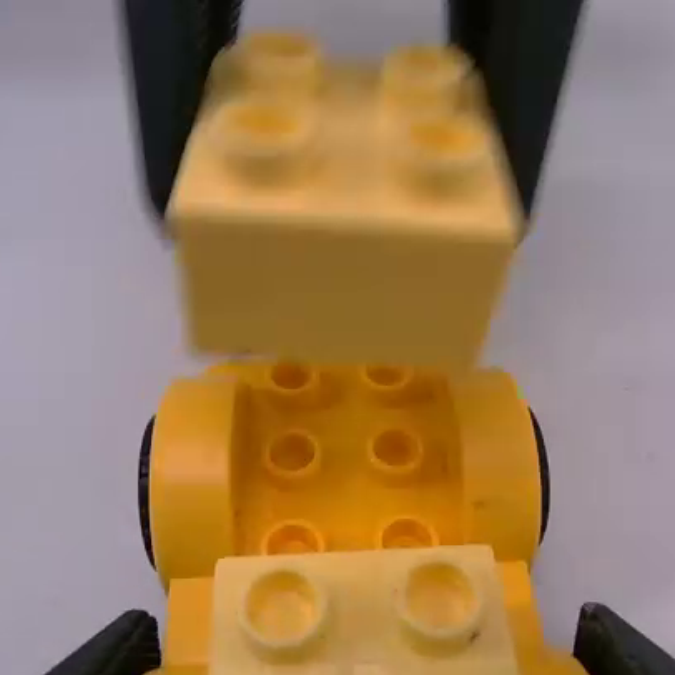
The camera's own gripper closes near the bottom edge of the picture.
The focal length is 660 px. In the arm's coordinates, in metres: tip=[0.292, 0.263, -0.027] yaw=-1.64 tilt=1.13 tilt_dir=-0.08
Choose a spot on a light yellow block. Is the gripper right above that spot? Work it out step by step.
Light yellow block: pixel (361, 667)
Going straight down, the gripper lands at: (364, 645)
Error right in the image: about -0.001 m
Error up in the image: about -0.012 m
Image right, in the arm's axes = (cos(yaw), sin(yaw)) = (cos(-1.64), sin(-1.64)) = (-0.069, -0.998)
Image up, in the arm's axes = (-sin(yaw), cos(yaw)) = (0.998, -0.069)
Move = error right * image right + error up * image up = -0.001 * (-0.069, -0.998) + (-0.012) * (0.998, -0.069) = (-0.012, 0.002) m
Target = tip + move = (0.292, 0.263) + (-0.012, 0.002) = (0.280, 0.265) m
Length of the move = sqrt((-0.012)^2 + 0.002^2) = 0.012 m
Lined up (within 0.02 m)? 0.012 < 0.02, so yes
